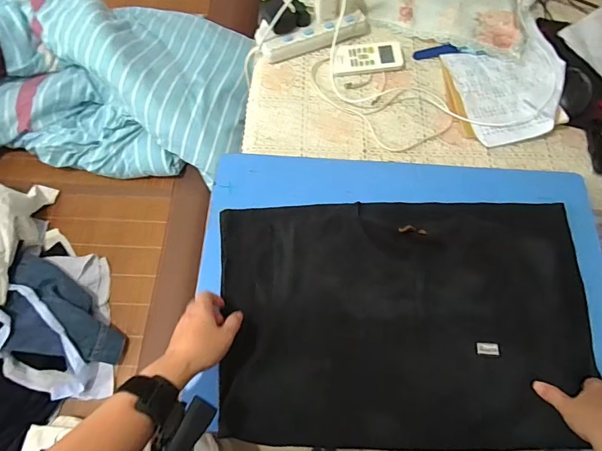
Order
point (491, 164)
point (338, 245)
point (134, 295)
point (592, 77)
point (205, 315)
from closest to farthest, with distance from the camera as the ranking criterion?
point (205, 315), point (338, 245), point (491, 164), point (592, 77), point (134, 295)

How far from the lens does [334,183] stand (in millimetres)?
653

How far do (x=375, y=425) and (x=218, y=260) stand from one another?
298mm

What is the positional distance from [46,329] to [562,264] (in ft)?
2.995

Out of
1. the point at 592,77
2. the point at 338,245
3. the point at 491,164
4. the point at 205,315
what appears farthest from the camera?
the point at 592,77

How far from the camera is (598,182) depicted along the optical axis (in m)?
0.688

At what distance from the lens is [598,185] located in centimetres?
69.0

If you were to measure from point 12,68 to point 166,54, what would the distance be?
1.177ft

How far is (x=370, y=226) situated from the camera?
612mm

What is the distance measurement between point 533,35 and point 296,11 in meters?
0.461

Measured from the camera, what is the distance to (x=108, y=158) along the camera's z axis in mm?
983

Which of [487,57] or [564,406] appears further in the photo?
[487,57]

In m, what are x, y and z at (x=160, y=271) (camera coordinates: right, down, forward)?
(-0.320, 0.102, 0.949)

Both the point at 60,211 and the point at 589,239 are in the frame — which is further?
the point at 60,211

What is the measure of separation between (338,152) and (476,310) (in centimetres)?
32.4

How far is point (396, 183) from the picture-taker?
66.3cm

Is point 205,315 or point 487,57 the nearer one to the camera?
point 205,315

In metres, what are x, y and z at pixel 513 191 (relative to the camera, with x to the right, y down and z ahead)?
(0.342, -0.056, 0.653)

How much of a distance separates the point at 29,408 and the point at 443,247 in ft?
2.700

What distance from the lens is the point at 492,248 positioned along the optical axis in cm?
61.9

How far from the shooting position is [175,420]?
42.8 centimetres

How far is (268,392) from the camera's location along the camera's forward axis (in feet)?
1.737

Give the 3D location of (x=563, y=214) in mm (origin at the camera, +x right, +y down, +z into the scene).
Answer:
(410, -19, 638)
